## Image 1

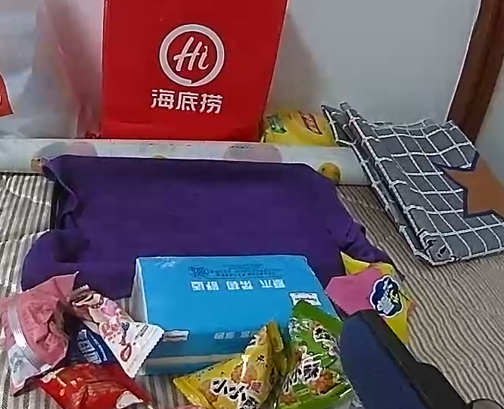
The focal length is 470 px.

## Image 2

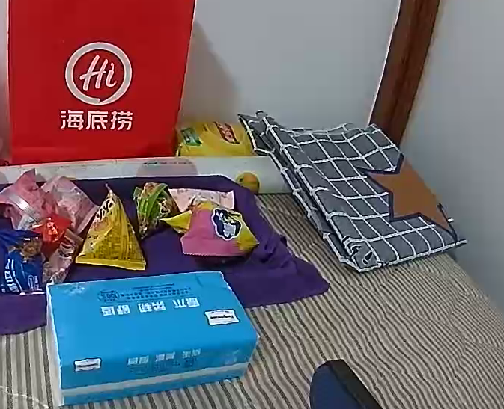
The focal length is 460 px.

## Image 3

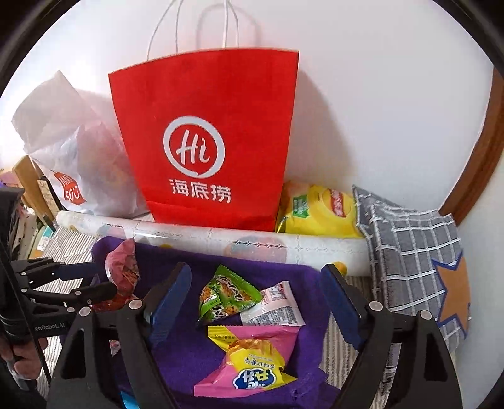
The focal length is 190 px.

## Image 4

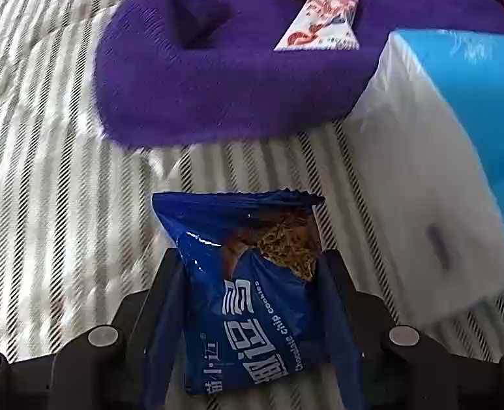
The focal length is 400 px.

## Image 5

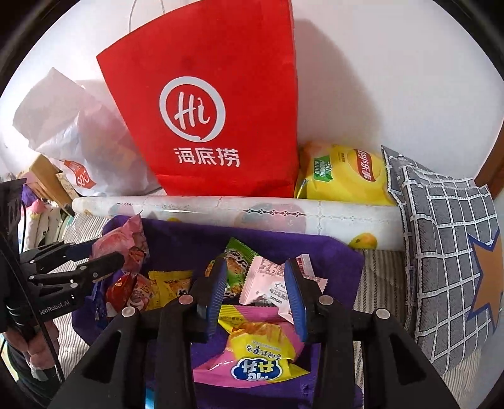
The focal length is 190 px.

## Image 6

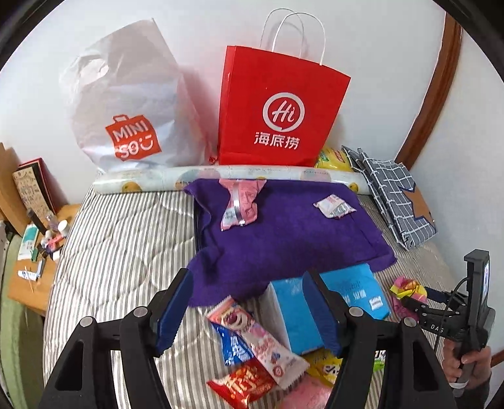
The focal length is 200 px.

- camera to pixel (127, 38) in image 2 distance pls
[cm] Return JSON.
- {"answer_cm": 53.2}
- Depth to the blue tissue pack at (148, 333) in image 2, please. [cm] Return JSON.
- {"answer_cm": 32.1}
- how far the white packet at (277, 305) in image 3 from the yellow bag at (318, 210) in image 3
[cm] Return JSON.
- {"answer_cm": 16.6}
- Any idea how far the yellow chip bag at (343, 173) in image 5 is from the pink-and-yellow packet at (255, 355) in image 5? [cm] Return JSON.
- {"answer_cm": 24.3}
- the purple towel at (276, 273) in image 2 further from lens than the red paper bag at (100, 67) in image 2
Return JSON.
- {"answer": false}
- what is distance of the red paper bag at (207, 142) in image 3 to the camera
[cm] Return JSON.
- {"answer_cm": 20.6}
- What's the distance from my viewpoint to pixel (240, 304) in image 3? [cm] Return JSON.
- {"answer_cm": 20.8}
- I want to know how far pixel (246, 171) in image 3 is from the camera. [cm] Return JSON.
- {"answer_cm": 22.6}
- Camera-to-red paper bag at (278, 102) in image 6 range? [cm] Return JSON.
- {"answer_cm": 34.4}
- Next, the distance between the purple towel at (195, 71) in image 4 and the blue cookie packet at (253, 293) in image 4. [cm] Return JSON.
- {"answer_cm": 7.2}
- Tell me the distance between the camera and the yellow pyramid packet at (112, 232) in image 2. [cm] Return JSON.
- {"answer_cm": 45.1}
